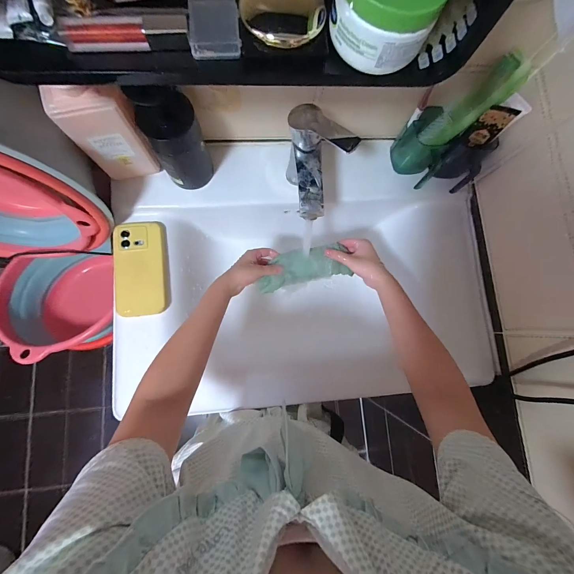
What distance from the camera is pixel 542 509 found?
0.206m

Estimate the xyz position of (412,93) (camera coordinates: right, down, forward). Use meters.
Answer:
(0.222, -0.342, 0.491)

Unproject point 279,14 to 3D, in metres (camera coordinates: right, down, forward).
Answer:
(-0.007, -0.253, 0.258)

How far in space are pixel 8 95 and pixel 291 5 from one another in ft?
1.776

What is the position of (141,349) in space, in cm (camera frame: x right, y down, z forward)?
(-26.2, 11.2, 49.9)

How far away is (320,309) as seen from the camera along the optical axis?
2.069ft

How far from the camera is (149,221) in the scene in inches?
20.63

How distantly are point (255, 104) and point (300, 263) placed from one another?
0.277 metres

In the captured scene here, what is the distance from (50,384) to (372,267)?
1598 mm

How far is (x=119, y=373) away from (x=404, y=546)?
1.563ft

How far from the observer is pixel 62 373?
132.2 centimetres

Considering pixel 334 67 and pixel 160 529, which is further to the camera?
pixel 334 67

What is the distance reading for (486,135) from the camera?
0.466 m

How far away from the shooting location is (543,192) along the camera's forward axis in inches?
17.13

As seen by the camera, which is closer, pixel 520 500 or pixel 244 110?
pixel 520 500

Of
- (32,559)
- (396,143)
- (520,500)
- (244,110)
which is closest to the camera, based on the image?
(32,559)

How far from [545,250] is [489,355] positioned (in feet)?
0.717

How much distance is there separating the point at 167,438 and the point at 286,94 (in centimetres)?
52.2

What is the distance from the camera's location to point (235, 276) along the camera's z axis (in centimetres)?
46.2

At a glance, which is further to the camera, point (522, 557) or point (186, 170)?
point (186, 170)

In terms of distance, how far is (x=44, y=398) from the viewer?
1.307 m

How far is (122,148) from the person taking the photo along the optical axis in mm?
435

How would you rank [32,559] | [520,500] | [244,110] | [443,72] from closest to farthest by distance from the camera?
[32,559] < [520,500] < [443,72] < [244,110]
